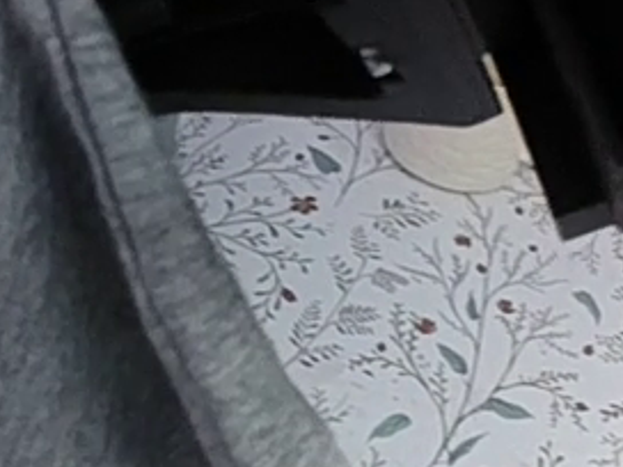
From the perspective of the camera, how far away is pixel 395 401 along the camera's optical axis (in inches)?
15.68

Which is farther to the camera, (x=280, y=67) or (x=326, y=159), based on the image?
(x=326, y=159)

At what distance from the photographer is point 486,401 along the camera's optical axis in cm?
40.6

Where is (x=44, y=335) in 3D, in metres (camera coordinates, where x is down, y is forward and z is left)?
(0.014, 0.102, 0.036)

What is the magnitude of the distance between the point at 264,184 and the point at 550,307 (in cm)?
19.9

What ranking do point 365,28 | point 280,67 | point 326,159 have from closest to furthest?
point 365,28, point 280,67, point 326,159

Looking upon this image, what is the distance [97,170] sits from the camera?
0.280 feet

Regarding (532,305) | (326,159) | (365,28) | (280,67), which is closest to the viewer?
(365,28)

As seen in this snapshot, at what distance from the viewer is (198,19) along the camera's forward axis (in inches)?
4.29

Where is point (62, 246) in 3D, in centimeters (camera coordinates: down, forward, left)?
(0.2, 9.7, 3.2)

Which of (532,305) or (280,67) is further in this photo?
(532,305)

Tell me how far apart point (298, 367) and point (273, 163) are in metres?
0.172

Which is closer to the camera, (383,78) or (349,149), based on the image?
(383,78)

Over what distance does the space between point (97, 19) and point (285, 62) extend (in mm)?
33

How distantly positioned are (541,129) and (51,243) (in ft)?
0.207

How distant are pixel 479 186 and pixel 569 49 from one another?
47.4cm

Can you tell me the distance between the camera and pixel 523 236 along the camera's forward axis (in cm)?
51.0

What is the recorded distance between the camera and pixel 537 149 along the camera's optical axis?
9.3cm

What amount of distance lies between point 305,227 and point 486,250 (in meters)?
0.117

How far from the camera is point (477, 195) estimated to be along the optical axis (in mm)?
533

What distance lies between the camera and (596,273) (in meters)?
0.494

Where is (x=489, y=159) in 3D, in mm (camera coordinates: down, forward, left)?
(-50, 516, -120)

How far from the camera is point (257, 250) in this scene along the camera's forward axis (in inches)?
18.24
